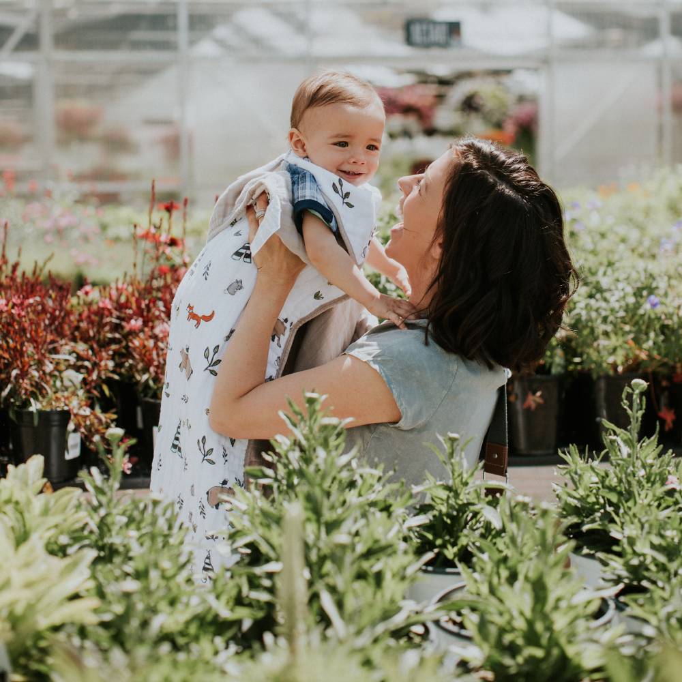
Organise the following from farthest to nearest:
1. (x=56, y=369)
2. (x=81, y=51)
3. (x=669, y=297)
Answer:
(x=81, y=51) > (x=669, y=297) > (x=56, y=369)

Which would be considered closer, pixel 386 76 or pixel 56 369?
pixel 56 369

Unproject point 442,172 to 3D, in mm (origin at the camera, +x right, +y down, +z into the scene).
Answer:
(198, -328, 1717)

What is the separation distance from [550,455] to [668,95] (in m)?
10.1

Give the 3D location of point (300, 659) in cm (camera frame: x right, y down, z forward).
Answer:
(-3, 25, 70)

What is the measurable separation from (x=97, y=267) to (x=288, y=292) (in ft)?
11.3

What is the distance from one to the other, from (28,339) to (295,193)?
4.73ft

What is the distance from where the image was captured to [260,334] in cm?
163

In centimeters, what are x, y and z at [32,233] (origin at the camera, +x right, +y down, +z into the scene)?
(-220, -77, 631)

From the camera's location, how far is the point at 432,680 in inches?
27.4

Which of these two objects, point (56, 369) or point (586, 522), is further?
point (56, 369)

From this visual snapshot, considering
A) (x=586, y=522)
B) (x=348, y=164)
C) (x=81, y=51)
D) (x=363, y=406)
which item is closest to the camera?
(x=586, y=522)

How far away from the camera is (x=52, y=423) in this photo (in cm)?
280

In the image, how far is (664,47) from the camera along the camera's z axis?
38.9 ft

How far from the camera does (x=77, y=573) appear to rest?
85 centimetres

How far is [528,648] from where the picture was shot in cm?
80

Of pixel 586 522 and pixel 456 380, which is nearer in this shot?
pixel 586 522

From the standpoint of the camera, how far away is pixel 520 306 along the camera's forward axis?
1.66 metres

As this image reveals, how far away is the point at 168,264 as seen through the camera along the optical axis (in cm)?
373

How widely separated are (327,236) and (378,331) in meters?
0.22

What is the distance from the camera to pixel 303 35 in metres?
11.2

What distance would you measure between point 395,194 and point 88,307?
4.92m

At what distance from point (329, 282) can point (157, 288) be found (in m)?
1.74
